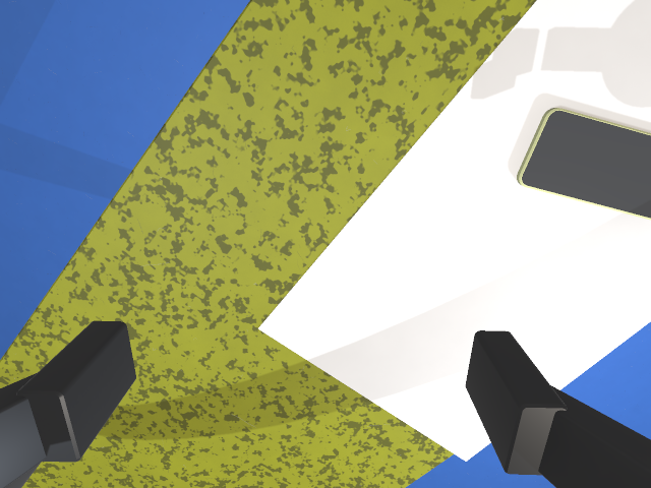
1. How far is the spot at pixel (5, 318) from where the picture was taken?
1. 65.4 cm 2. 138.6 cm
2
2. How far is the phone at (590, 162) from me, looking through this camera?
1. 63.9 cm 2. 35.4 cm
2
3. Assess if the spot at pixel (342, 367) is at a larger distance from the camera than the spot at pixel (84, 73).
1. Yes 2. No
2
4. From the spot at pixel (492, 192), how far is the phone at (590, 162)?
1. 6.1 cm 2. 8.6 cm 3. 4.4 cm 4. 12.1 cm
2
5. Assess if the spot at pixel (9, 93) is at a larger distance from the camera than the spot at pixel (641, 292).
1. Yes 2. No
1
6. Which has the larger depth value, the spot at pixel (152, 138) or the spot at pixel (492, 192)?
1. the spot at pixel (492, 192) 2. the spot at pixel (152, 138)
2
